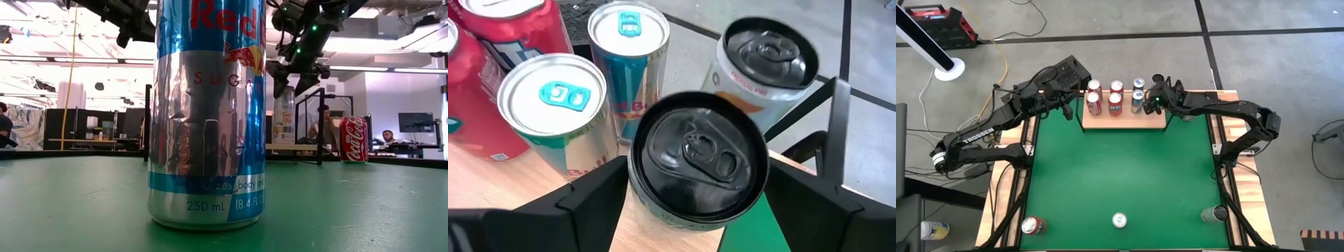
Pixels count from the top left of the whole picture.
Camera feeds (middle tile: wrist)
The separation between the fingertips and the black-topped can located at (698, 164) measures 2.1 cm.
